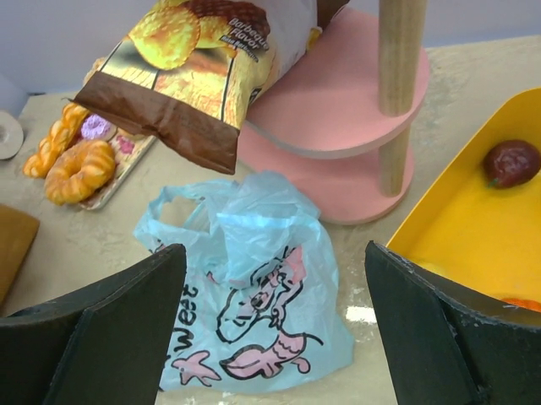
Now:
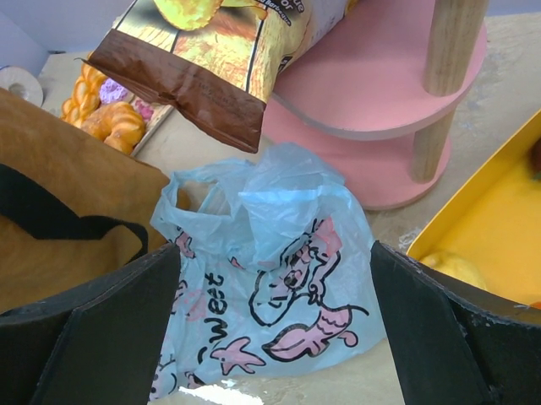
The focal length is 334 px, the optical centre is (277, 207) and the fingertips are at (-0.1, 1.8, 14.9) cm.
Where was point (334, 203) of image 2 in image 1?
[305, 234]
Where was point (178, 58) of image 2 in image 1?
[159, 94]
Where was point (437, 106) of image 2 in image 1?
[392, 125]
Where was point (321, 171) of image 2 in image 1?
[295, 202]
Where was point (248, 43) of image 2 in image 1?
[221, 78]
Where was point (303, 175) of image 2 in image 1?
[279, 204]
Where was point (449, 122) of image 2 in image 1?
[406, 139]
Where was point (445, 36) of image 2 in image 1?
[389, 66]
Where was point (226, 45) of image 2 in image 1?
[201, 81]
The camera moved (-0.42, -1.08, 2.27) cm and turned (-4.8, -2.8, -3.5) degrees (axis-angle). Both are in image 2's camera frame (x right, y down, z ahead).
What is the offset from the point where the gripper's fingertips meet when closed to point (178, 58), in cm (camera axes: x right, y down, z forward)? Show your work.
Match in image 1: (159, 94)
Lens distortion: small
With the camera's turn undone = (159, 94) rotated by (4.8, 2.8, 3.5) degrees = (182, 57)
Parallax in x = 182 - 178 = 4 px, too small to triangulate
Depth ~ 23.9 cm
Right of the camera = (x - centre x) * depth / focal length = (178 - 277) * 23.9 / 334 = -7.1 cm
Down from the camera = (y - centre y) * depth / focal length = (58 - 207) * 23.9 / 334 = -10.7 cm
Offset = (right, down, depth) - fingertips = (-7.1, -10.7, 23.9) - (-0.1, 1.8, 14.9) = (-7.0, -12.5, 9.0) cm
Between the fingers? no
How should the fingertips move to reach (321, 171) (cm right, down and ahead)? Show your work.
Match in image 1: (295, 202)
Lens distortion: small
With the camera's turn undone = (295, 202) rotated by (4.8, 2.8, 3.5) degrees = (313, 175)
Parallax in x = 313 - 321 = -8 px, too small to triangulate
Depth ~ 35.2 cm
Right of the camera = (x - centre x) * depth / focal length = (321 - 277) * 35.2 / 334 = 4.6 cm
Down from the camera = (y - centre y) * depth / focal length = (171 - 207) * 35.2 / 334 = -3.8 cm
Offset = (right, down, depth) - fingertips = (4.6, -3.8, 35.2) - (-0.1, 1.8, 14.9) = (4.7, -5.6, 20.3) cm
Between the fingers? no
